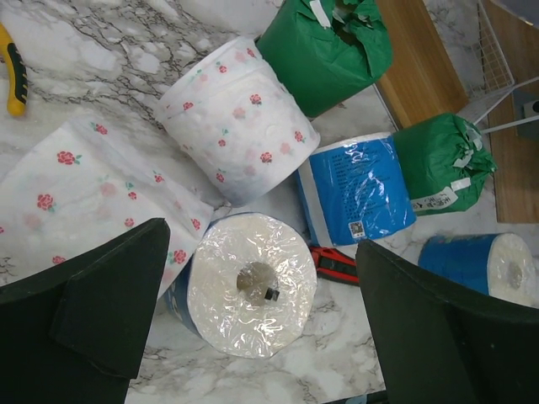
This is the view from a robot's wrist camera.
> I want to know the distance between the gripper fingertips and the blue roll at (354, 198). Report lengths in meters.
My estimate: 0.189 meters.
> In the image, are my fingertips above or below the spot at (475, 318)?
The fingertips appear above the spot at (475, 318) in the image.
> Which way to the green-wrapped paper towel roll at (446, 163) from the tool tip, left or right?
For the green-wrapped paper towel roll at (446, 163), it's right.
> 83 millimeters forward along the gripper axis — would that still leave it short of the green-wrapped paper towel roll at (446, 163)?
yes
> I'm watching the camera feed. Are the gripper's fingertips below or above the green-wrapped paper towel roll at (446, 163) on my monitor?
In the picture, the gripper's fingertips are below the green-wrapped paper towel roll at (446, 163).
